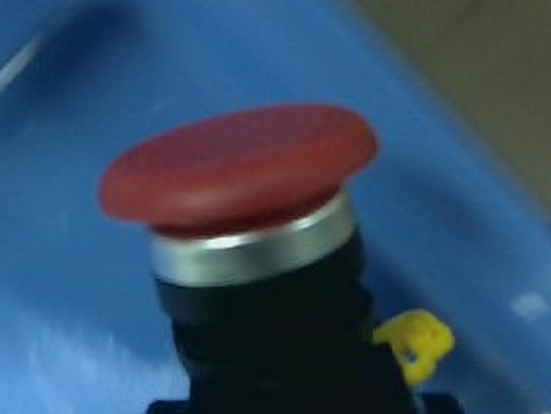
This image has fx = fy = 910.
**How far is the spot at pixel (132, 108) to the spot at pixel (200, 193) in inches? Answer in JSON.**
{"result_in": 2.5}

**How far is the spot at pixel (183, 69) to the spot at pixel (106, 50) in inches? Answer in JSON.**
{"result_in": 0.6}

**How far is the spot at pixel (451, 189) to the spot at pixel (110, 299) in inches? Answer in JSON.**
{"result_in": 3.0}

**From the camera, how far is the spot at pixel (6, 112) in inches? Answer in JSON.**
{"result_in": 7.2}

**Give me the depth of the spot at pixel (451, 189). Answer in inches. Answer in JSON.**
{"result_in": 6.7}

